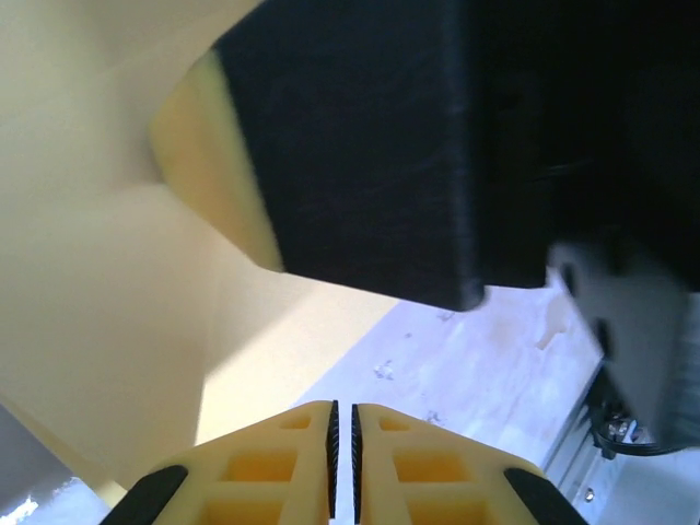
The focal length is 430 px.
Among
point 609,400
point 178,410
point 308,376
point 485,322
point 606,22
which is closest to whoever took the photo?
point 606,22

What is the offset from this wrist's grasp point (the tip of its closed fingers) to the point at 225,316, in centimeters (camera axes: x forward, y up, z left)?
(1.5, 2.1, 3.0)

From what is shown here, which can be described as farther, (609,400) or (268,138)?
(609,400)

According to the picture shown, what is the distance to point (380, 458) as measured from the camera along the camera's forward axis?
0.219ft

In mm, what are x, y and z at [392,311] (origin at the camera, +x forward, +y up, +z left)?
(149, -16, -17)

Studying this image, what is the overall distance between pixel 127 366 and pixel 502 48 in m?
0.094

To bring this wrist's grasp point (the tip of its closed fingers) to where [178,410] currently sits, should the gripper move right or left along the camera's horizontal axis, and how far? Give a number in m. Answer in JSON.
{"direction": "left", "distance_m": 0.041}

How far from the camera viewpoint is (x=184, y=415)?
105mm

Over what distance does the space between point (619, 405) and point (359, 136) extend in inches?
12.64

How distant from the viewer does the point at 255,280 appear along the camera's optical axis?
0.371 ft

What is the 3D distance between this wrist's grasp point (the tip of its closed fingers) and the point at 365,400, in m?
0.054

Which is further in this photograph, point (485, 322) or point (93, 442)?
point (485, 322)

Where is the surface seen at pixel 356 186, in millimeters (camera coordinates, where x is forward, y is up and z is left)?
(62, 11, -2)

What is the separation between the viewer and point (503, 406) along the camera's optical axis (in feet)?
0.688

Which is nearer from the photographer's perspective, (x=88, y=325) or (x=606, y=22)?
(x=606, y=22)

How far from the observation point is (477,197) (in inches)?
2.44

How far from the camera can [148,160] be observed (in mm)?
93

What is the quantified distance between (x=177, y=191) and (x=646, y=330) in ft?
0.280

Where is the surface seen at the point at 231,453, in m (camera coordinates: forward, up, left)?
(0.069, -0.030, 0.018)

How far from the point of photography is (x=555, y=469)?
0.866 ft

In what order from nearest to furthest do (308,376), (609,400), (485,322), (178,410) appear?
(178,410), (308,376), (485,322), (609,400)

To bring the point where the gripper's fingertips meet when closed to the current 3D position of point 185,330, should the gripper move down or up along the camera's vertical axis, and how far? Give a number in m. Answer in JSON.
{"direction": "up", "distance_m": 0.019}

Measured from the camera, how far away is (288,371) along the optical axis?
0.124m

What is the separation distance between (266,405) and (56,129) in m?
0.083

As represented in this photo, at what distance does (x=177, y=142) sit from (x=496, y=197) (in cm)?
5.5

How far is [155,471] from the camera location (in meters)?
0.063

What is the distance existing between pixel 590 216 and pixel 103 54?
9.4 cm
